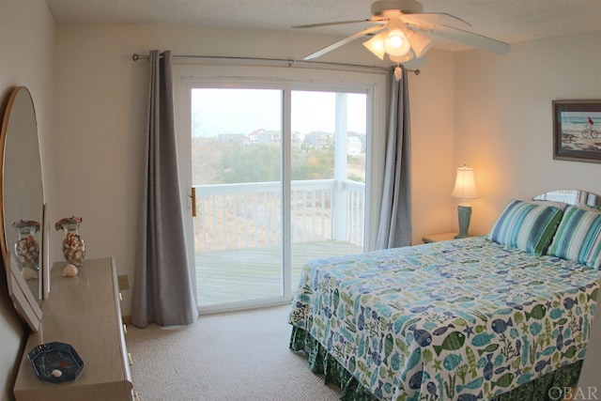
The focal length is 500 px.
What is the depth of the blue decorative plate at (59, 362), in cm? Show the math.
Opposite edges: (29, 362), (83, 362)
Physical size ~ 17.8 cm
Apparent size = 83 - 29 = 54 px
Distance from the camera = focal length * physical size / apparent size = 500 * 17.8 / 54 = 164.8 cm
